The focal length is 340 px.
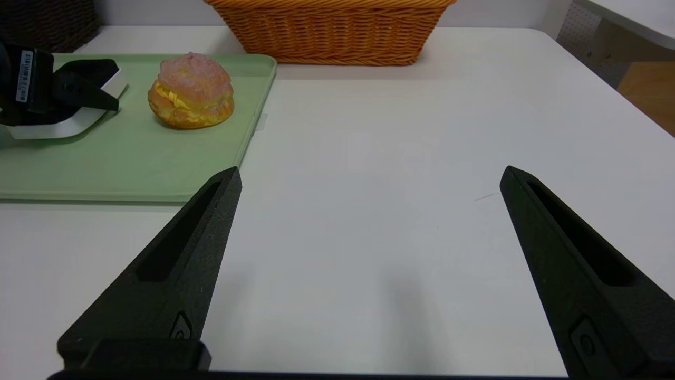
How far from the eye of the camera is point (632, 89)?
5.480 feet

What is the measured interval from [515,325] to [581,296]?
135 mm

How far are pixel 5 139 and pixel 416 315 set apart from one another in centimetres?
40.2

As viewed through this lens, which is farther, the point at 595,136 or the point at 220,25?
the point at 220,25

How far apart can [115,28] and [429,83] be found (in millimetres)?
530

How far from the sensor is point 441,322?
19.3 centimetres

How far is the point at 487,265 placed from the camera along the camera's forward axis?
0.221 metres

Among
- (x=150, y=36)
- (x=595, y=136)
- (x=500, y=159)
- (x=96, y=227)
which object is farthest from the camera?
(x=150, y=36)

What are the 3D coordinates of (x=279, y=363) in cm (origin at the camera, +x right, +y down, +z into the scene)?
(-3.1, 8.8, 17.6)

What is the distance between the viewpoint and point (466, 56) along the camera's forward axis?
477 mm

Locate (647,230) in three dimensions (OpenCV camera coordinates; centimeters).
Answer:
(22.0, 2.8, 24.3)

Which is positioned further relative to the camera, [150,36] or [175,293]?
[150,36]

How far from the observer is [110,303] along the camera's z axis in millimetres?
66

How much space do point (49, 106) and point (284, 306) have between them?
28.3 cm

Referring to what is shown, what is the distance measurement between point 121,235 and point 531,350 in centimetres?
26.8

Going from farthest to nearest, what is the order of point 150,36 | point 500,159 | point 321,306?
1. point 150,36
2. point 500,159
3. point 321,306

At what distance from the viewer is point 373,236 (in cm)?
23.9

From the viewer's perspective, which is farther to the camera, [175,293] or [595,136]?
[595,136]

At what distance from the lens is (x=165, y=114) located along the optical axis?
1.067 ft

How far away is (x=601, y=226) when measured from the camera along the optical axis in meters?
0.247

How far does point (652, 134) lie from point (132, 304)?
448mm

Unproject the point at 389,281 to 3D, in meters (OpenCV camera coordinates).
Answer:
(0.030, 0.055, 0.213)

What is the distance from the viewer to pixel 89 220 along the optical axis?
249 mm
